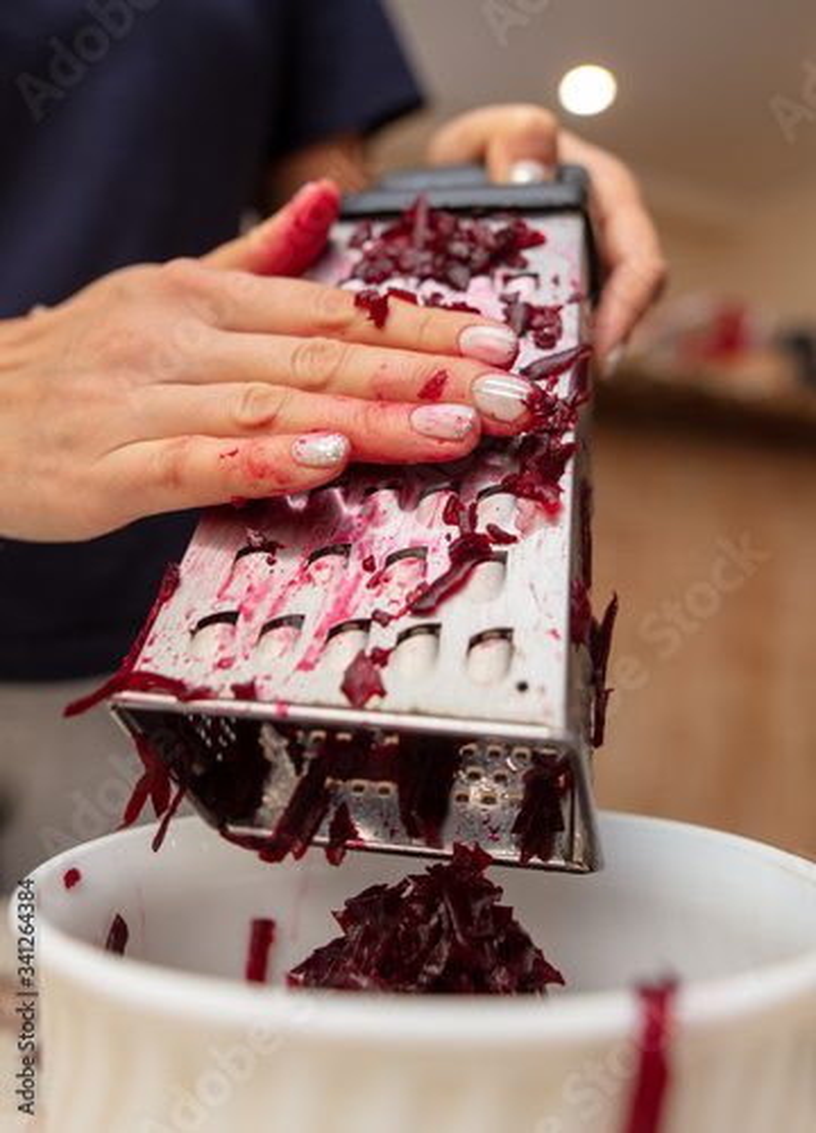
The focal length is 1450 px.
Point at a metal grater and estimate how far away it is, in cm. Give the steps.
Pixel: (357, 597)
Opposite edges: (316, 841), (567, 168)
Span in pixels = √((567 − 316)² + (841 − 168)²) = 718 px
Real span ≈ 17.0 cm
Distance = focal length × real span ÷ span in pixels = 1450 × 17.0 ÷ 718 = 34.3 cm
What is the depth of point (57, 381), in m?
0.420
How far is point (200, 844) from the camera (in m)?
0.373
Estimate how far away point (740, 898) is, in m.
0.357
